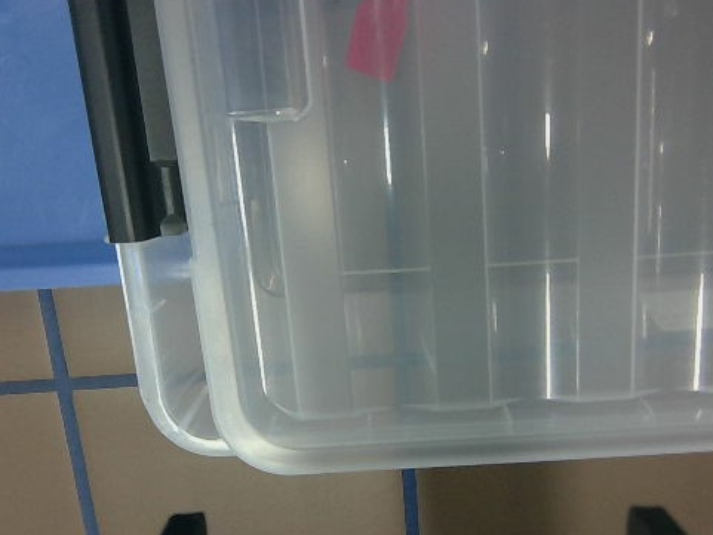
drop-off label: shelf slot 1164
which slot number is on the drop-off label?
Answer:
slot 1164
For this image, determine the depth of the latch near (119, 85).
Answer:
10.3 inches
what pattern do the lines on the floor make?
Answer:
they make a grid of tan tiles separated by blue lines.
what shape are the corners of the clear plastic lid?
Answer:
they're rounded.
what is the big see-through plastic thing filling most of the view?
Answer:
it's a clear plastic storage bin with a lid.
